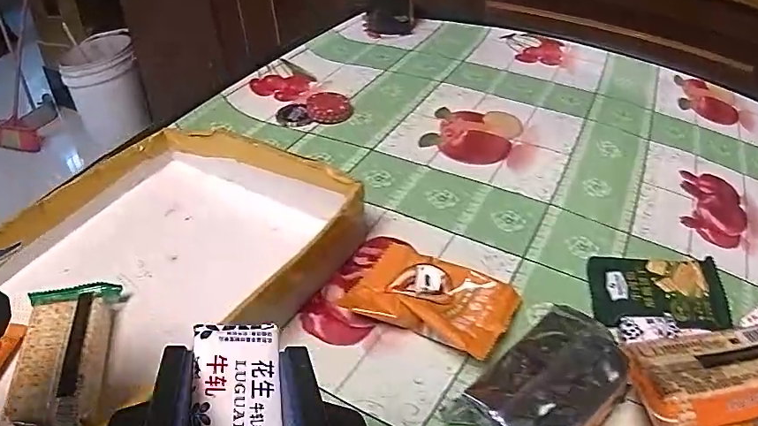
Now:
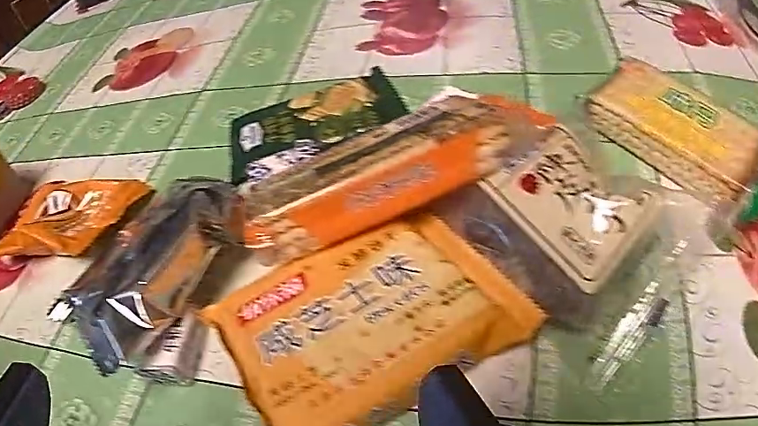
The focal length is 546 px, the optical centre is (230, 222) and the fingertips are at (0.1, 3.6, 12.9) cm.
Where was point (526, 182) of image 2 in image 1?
out of view
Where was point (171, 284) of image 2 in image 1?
out of view
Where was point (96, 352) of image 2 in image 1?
out of view
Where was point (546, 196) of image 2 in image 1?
out of view
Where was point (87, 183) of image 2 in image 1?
[456, 267]
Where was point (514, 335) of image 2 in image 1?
out of view
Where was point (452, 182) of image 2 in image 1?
out of view
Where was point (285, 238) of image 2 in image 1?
[682, 417]
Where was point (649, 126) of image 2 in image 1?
out of view
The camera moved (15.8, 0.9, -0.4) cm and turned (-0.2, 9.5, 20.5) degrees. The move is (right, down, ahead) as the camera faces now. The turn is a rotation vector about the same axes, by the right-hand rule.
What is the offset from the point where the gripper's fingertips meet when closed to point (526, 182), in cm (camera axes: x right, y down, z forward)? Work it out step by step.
Match in image 1: out of view, so can't triangulate
Estimated depth ≈ 16.6 cm
Right of the camera ≈ 10.0 cm
Down from the camera ≈ -1.4 cm
Offset = (right, down, depth) − fingertips = (10.0, -1.4, 16.6) − (0.1, 3.6, 12.9) = (9.9, -5.0, 3.7) cm
Would the fingertips close on that exact spot? no
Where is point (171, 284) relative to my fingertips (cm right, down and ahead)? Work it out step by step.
Match in image 1: out of view, so can't triangulate
Estimated depth ≈ 20.0 cm
Right of the camera = (x − centre x) × depth / focal length = (171 − 230) × 20.0 / 546 = -2.2 cm
Down from the camera = (y − centre y) × depth / focal length = (284 − 222) × 20.0 / 546 = 2.3 cm
Offset = (right, down, depth) − fingertips = (-2.2, 2.3, 20.0) − (0.1, 3.6, 12.9) = (-2.3, -1.3, 7.1) cm
Would the fingertips close on that exact spot? no
